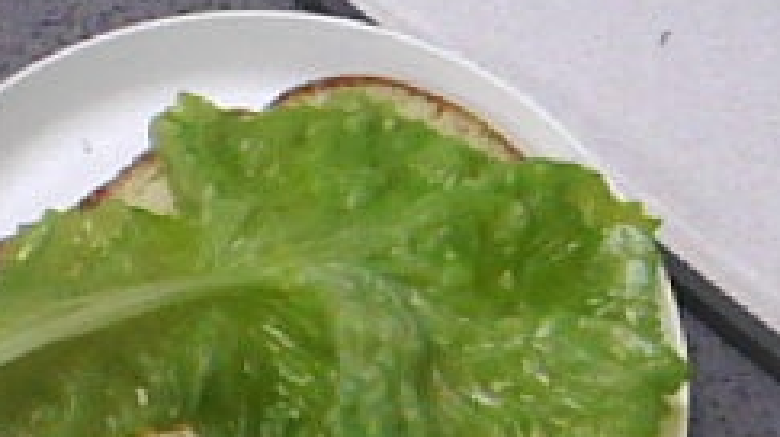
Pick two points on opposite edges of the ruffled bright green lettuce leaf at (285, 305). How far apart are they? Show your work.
Actual size ≈ 13.7 cm
Opposite edges: (17, 239), (668, 401)
Size in pixels = sqrt((668 - 17)^2 + (401 - 239)^2) = 671 px
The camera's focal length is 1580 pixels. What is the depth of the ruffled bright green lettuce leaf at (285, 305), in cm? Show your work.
Depth = focal length * actual size / size in pixels = 1580 * 13.7 / 671 = 32.3 cm
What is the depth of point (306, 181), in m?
0.352
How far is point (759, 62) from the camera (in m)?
0.409
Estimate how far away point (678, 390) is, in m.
0.309
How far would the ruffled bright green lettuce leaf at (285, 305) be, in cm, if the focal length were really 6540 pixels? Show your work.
Depth = focal length * actual size / size in pixels = 6540 * 13.7 / 671 = 133.5 cm
